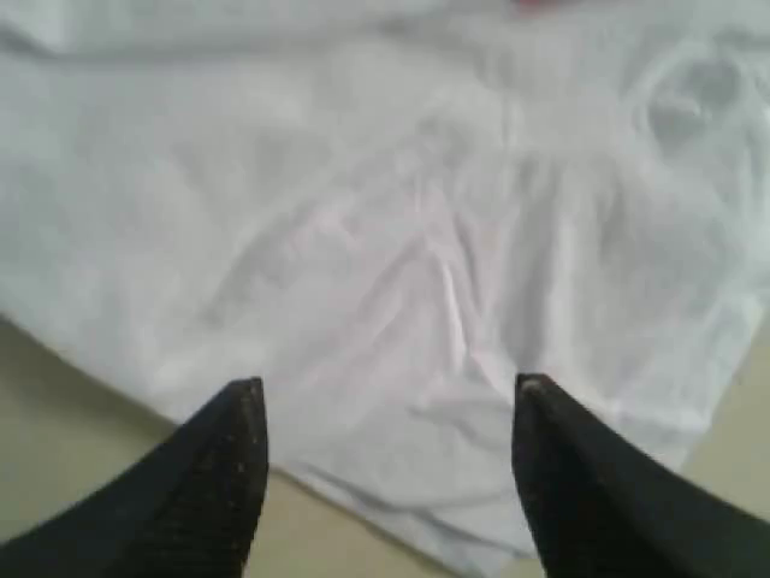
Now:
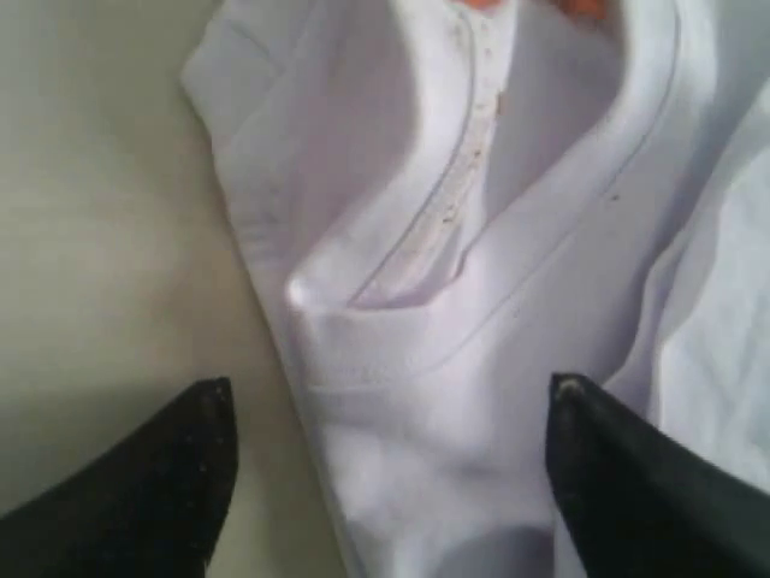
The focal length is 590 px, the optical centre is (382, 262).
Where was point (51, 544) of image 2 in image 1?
on the gripper
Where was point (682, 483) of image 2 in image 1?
on the gripper
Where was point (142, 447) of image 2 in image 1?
on the gripper
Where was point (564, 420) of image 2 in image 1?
on the gripper
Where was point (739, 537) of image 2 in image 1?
on the gripper
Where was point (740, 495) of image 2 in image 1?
on the gripper
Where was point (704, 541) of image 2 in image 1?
on the gripper
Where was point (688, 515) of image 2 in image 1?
on the gripper
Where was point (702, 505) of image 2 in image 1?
on the gripper
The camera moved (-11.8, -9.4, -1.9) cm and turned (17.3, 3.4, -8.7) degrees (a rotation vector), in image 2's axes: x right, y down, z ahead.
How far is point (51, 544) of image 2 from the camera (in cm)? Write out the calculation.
Match in image 1: it moves with the camera, so can't triangulate
Estimated depth ≈ 6.5 cm
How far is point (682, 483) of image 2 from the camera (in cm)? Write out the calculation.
Match in image 1: it moves with the camera, so can't triangulate
Estimated depth ≈ 7.7 cm
